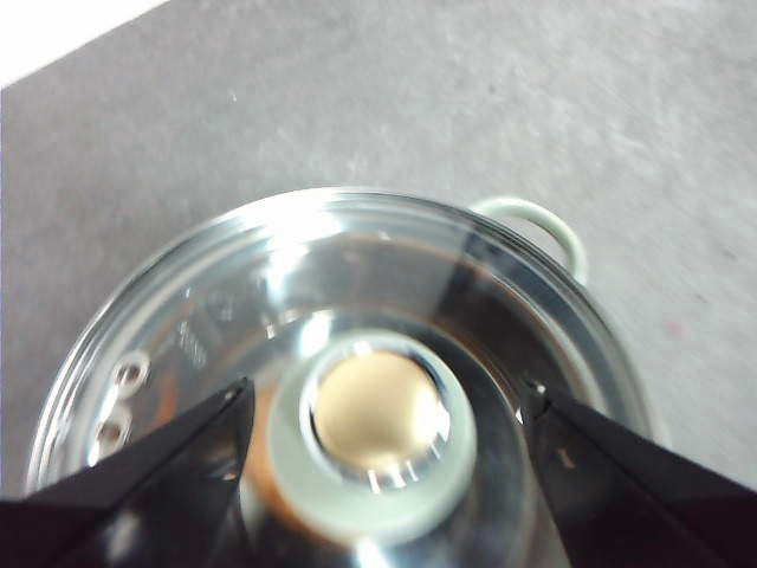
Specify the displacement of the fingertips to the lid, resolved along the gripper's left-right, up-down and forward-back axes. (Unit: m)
0.001 to the left, 0.024 down, 0.023 forward
